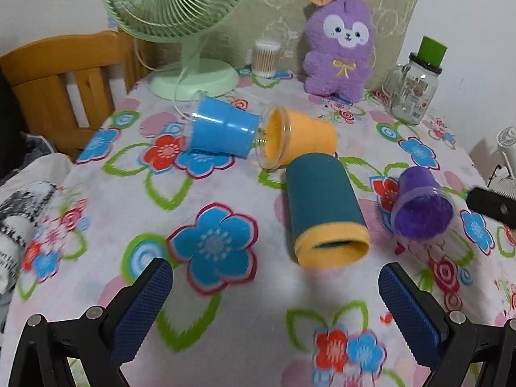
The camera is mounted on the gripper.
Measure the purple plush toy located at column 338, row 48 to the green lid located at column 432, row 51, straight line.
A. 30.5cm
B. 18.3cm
B.

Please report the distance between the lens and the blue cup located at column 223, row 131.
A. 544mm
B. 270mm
B.

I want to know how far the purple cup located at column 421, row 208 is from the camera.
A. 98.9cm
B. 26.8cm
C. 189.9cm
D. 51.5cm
B.

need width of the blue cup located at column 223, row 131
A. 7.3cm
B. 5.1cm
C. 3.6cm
A.

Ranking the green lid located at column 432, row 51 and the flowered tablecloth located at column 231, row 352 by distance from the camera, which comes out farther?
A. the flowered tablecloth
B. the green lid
B.

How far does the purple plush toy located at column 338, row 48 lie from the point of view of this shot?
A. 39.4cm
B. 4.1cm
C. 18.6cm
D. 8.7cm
A.

